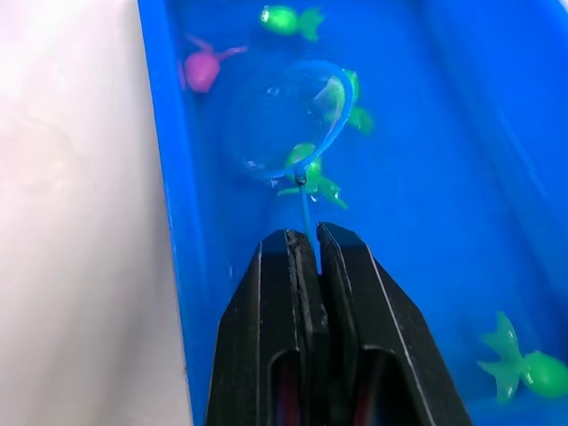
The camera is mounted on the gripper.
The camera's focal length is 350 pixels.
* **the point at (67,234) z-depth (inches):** 7.0
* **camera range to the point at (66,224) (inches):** 7.1
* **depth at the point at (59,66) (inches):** 8.4
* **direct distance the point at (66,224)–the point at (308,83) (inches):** 5.8
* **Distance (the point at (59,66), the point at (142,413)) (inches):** 8.1
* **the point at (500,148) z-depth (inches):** 7.4
